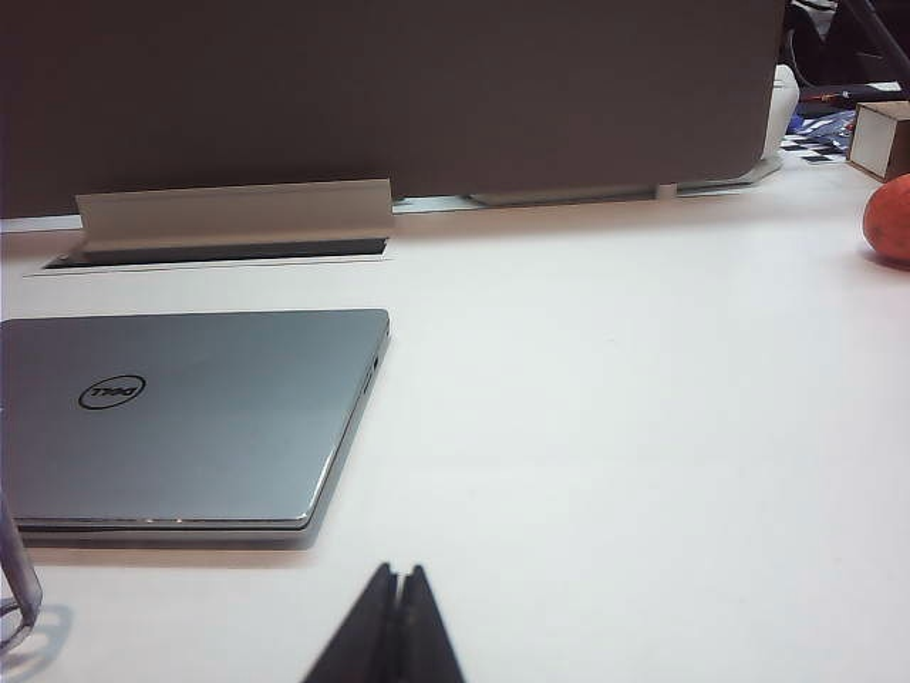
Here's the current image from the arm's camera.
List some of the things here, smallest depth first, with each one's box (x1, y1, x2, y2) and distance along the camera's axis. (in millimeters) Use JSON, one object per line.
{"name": "gray metal object", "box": [0, 492, 43, 655], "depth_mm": 251}
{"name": "gray laptop", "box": [0, 310, 388, 539], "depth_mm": 381}
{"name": "gray metal object", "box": [0, 0, 783, 216], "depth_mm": 697}
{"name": "gray metal object", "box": [77, 179, 392, 255], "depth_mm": 742}
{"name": "cardboard box", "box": [847, 101, 910, 182], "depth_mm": 756}

